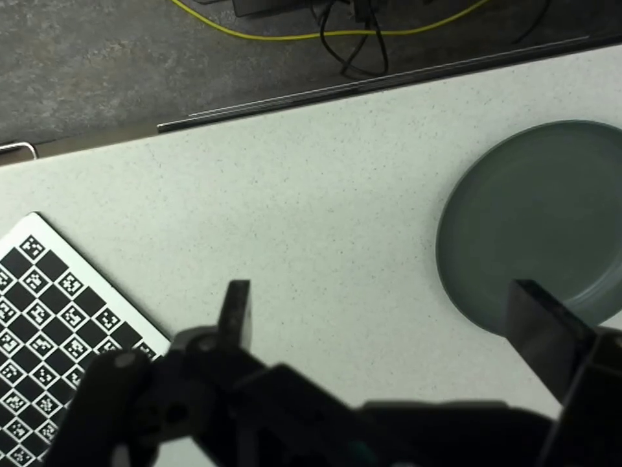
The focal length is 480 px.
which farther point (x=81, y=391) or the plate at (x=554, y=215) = plate at (x=554, y=215)
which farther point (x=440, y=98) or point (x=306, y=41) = point (x=306, y=41)
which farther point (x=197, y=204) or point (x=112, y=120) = point (x=112, y=120)
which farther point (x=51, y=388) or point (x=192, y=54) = point (x=192, y=54)
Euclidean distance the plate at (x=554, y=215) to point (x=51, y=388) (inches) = 25.6
